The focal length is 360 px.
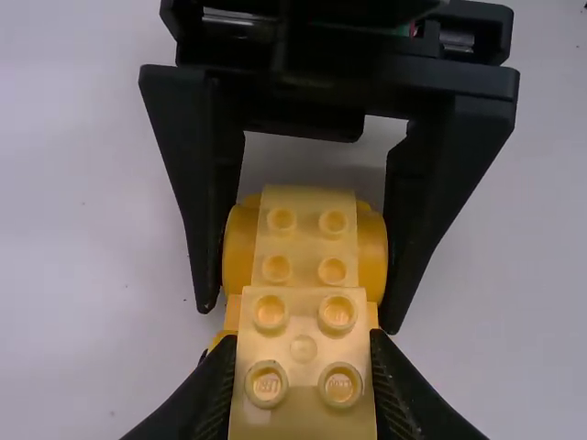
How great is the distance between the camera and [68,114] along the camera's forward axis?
19.0 centimetres

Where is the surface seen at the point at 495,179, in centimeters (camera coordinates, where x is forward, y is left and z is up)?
(17.8, -9.7, 2.2)

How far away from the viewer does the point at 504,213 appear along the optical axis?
0.550 feet

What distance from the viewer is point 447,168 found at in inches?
3.95

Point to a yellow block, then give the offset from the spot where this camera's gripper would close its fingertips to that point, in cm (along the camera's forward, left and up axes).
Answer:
(303, 352), offset (-1.2, 0.0, 0.5)

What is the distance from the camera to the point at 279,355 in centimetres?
8.2

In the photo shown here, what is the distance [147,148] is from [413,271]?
142 millimetres

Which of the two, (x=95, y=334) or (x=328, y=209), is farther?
(x=95, y=334)

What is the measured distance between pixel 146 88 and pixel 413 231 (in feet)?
0.284

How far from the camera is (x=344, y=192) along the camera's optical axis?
4.61 inches

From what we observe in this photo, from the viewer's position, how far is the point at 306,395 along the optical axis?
0.255 ft

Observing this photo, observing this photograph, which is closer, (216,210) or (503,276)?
(216,210)

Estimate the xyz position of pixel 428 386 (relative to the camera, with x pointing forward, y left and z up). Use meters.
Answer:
(0.065, -0.023, -0.030)

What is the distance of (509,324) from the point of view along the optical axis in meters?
0.142

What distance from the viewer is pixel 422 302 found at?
0.475 feet

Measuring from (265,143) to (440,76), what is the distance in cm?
10.6

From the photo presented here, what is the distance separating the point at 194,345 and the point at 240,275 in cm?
4.2
